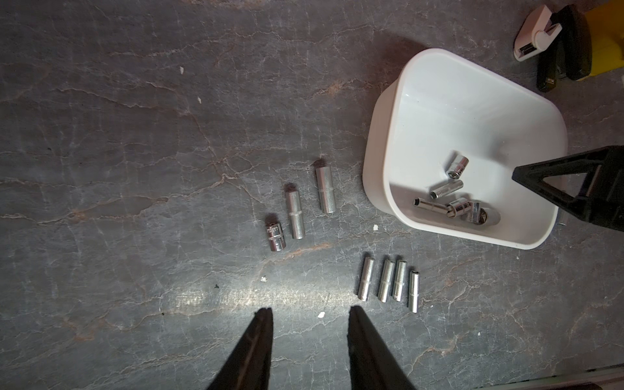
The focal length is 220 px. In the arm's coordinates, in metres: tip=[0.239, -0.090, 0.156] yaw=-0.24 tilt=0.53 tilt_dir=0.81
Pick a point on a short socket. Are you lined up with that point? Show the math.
Short socket: pixel (274, 229)
Spot straight below the gripper: (273, 244)
Gap right in the image ~ 0.000 m
Gap up in the image ~ 0.014 m
Image right, in the arm's axes = (cos(yaw), sin(yaw)) = (cos(-0.24), sin(-0.24)) = (0.971, -0.238)
Image up, in the arm's axes = (-sin(yaw), cos(yaw)) = (0.238, 0.971)
Move = gap right * image right + gap up * image up = 0.000 * (0.971, -0.238) + 0.014 * (0.238, 0.971) = (0.003, 0.014) m
Goal = tip + move = (0.239, -0.090) + (0.003, 0.014) = (0.242, -0.076) m
Distance to move = sqrt(0.003**2 + 0.014**2) = 0.014 m
Lined up (within 0.02 m)? 0.014 < 0.02, so yes
